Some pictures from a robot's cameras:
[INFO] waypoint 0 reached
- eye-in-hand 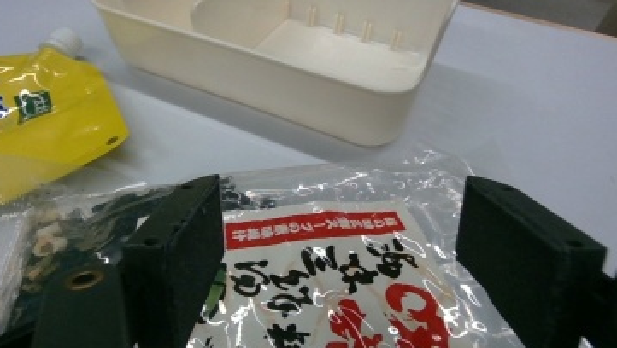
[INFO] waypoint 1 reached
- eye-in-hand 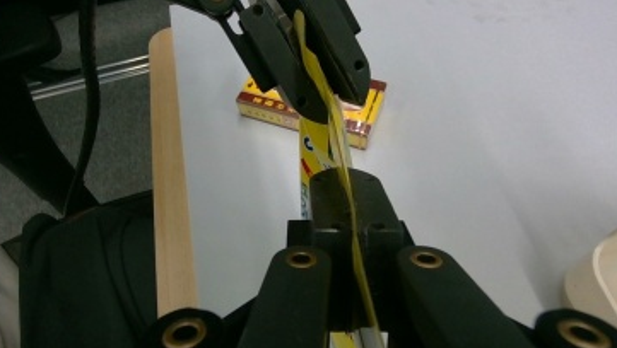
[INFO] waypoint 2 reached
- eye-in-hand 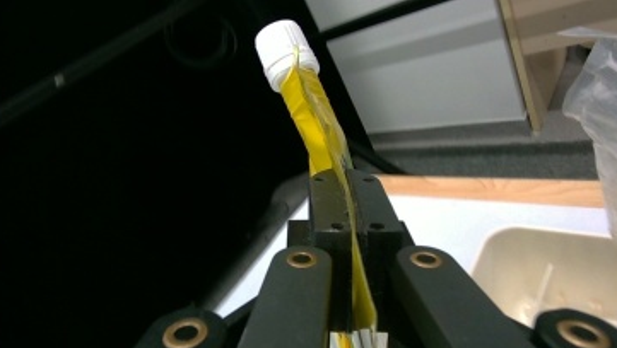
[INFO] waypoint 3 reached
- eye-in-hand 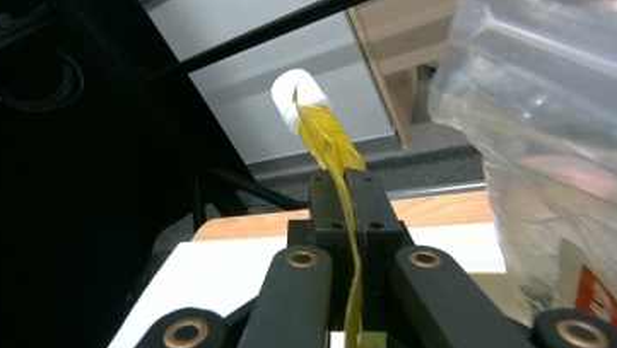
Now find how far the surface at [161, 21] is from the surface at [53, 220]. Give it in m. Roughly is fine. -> 0.82
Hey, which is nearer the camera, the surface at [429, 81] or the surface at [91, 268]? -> surface at [91, 268]
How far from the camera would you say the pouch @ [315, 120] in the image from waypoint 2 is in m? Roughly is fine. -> 0.13
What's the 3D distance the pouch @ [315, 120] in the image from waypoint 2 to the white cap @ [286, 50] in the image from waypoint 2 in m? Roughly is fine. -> 0.03
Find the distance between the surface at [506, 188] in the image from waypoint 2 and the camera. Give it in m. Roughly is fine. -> 0.47
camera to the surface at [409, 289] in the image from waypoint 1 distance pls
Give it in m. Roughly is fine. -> 0.07
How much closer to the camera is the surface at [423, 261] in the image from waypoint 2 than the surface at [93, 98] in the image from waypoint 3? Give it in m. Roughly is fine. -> 1.22
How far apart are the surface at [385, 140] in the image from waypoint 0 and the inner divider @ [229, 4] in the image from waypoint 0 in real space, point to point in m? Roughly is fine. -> 0.14
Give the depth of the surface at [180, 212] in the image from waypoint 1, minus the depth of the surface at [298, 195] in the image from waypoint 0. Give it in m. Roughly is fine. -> 0.11
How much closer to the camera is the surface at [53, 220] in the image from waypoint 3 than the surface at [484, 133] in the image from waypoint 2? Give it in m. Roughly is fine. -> 0.31
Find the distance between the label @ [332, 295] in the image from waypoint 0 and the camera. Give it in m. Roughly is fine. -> 0.14
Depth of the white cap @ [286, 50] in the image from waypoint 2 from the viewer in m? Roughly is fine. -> 0.14
